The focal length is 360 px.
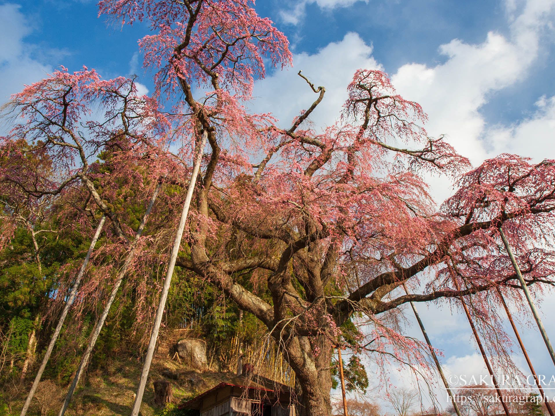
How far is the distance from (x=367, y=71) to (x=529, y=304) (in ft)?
21.2

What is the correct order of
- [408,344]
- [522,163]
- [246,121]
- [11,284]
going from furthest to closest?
[11,284] → [246,121] → [522,163] → [408,344]

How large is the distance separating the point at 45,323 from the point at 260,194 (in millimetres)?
13391

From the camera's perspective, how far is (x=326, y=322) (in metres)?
6.82

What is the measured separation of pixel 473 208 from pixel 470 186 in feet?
1.50

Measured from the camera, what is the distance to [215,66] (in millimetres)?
8128

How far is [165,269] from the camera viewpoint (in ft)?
22.9

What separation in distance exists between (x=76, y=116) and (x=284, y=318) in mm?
7224

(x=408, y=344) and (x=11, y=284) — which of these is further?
(x=11, y=284)

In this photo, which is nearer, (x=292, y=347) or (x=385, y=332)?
(x=385, y=332)

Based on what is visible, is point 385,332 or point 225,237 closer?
point 385,332

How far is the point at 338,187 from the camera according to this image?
26.2 feet

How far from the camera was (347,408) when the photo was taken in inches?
522

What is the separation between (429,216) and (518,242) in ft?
5.85

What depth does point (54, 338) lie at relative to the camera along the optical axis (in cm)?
752

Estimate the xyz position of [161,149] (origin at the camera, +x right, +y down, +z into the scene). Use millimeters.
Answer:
(-2631, -1328, 8168)

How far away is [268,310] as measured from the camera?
25.6 ft

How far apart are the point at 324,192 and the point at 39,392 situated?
1119 centimetres

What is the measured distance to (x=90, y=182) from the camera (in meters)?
8.58

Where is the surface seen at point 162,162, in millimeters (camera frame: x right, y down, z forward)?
(-2588, -1029, 8137)

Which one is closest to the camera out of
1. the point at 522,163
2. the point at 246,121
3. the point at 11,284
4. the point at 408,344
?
the point at 408,344

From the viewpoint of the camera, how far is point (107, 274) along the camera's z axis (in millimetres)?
7048

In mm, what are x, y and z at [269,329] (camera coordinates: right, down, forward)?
(-167, 2571, 7619)
